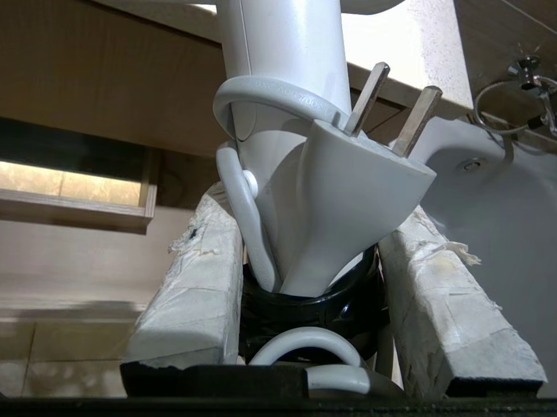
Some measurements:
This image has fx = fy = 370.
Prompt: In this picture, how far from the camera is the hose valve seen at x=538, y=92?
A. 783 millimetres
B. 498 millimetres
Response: A. 783 millimetres

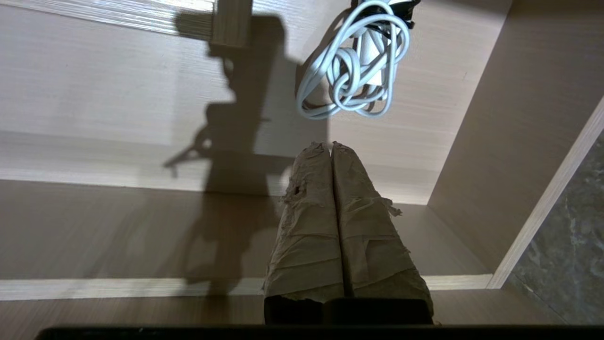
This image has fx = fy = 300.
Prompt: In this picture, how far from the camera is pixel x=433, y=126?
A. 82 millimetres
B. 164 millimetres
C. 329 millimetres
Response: C. 329 millimetres

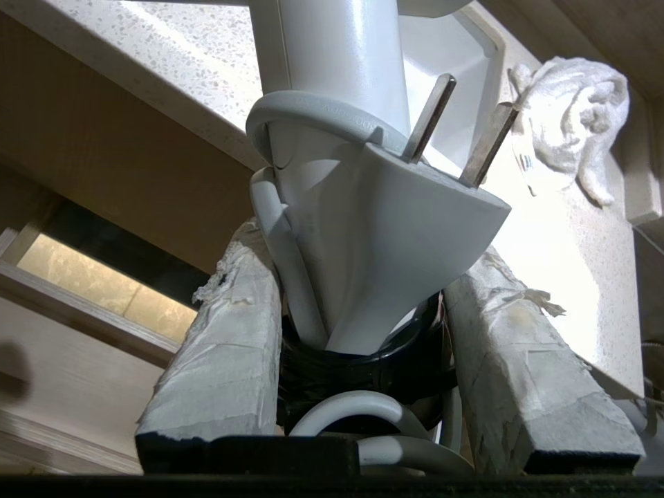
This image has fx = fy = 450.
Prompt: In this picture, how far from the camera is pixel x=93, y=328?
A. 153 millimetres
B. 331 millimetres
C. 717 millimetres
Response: C. 717 millimetres

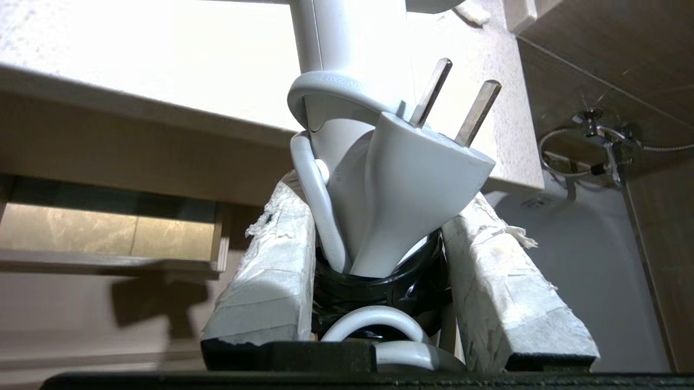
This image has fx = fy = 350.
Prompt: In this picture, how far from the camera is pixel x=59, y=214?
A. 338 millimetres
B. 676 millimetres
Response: B. 676 millimetres

